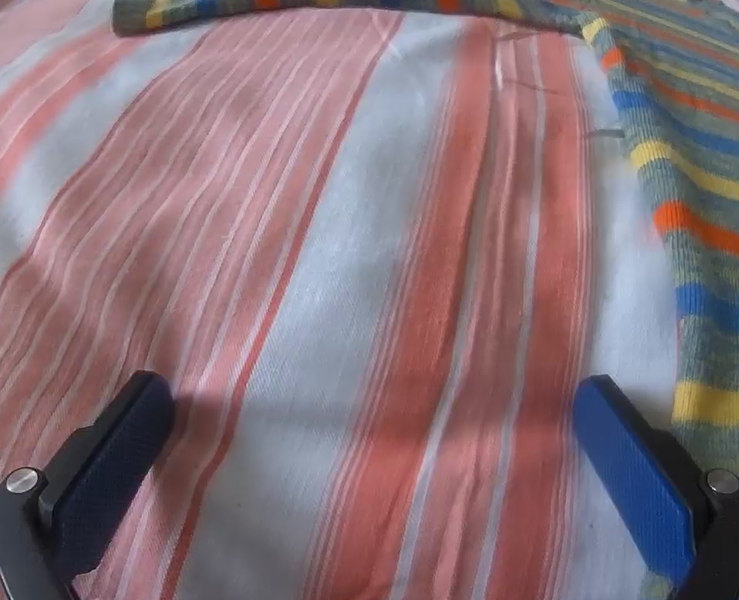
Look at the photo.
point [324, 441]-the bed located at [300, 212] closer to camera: point [324, 441]
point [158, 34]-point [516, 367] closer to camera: point [516, 367]
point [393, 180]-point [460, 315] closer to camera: point [460, 315]
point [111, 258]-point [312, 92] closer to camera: point [111, 258]
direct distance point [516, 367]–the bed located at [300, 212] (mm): 68
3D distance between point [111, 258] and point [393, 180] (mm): 82
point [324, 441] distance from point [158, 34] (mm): 197
